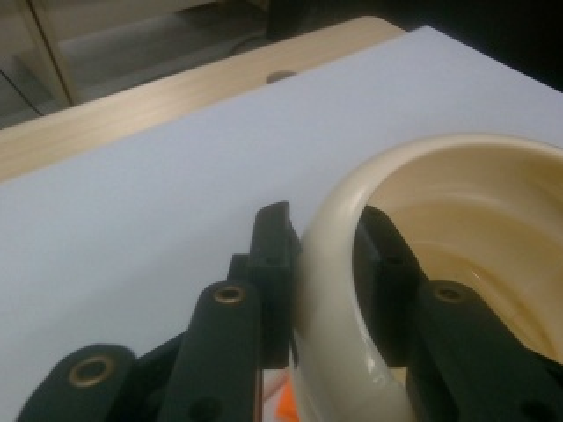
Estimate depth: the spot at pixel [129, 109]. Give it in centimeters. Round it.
approximately 41 centimeters
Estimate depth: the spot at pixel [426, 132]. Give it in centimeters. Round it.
approximately 39 centimeters
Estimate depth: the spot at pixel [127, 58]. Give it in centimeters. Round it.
approximately 171 centimeters
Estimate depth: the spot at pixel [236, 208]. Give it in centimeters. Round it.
approximately 31 centimeters
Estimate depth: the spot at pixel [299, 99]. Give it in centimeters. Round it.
approximately 41 centimeters
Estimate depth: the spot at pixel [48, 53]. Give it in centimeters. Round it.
approximately 128 centimeters
